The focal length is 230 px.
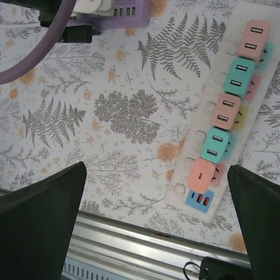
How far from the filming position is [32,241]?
0.302 ft

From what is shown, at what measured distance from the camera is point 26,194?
0.312ft

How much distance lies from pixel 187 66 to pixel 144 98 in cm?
8.5

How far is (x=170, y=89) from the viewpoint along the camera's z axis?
14.29 inches

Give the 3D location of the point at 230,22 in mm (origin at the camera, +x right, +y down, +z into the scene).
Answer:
(120, -156, 293)

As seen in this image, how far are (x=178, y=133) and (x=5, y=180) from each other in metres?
0.408

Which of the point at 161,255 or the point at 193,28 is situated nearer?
the point at 193,28

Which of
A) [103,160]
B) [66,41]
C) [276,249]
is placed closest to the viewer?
[276,249]

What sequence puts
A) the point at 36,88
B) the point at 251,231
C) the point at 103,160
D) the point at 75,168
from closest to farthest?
the point at 251,231 → the point at 75,168 → the point at 103,160 → the point at 36,88

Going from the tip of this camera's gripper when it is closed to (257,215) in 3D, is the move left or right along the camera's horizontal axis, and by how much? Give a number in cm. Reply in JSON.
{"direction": "right", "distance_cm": 4.3}

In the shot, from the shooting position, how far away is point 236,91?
0.254 meters

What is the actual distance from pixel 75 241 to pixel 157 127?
0.284 meters

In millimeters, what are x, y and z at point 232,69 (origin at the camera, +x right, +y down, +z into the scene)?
(106, -81, 254)

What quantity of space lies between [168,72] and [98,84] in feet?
0.433

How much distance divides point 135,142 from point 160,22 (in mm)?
199

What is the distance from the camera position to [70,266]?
47.1 cm

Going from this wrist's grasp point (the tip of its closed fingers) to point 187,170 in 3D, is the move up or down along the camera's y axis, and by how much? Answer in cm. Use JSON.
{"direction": "down", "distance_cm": 2.5}

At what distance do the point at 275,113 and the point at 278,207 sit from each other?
0.883 feet

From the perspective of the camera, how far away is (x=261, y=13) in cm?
27.7

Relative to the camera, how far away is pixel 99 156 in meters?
0.426

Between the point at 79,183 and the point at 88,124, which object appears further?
the point at 88,124

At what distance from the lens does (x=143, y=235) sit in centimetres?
40.0

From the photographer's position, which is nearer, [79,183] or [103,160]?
[79,183]

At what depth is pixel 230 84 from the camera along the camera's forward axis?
25.6cm

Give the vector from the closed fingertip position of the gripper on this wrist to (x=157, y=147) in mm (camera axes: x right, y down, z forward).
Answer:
(19, -7, 229)

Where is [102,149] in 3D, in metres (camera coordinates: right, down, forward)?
(-0.066, 0.017, 0.421)

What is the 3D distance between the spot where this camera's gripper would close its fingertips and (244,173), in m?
0.055
